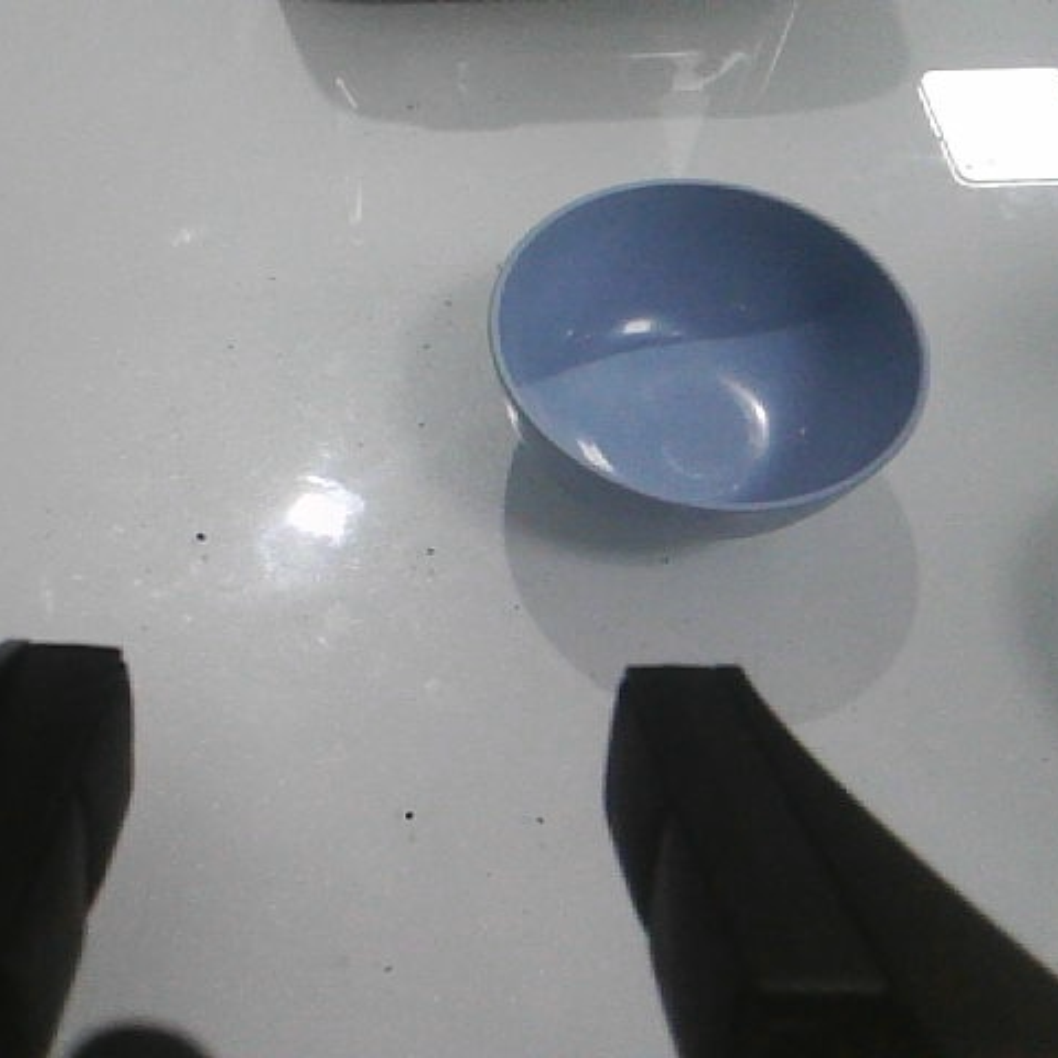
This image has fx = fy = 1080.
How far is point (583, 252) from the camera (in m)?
0.379
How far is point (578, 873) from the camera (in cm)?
30.5
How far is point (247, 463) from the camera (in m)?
0.379
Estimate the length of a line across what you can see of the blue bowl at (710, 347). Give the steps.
True size ≈ 13.1 cm
Opposite edges: (491, 302), (921, 388)
Size in pixels = √((921 - 491)² + (388 - 302)²) = 439 px
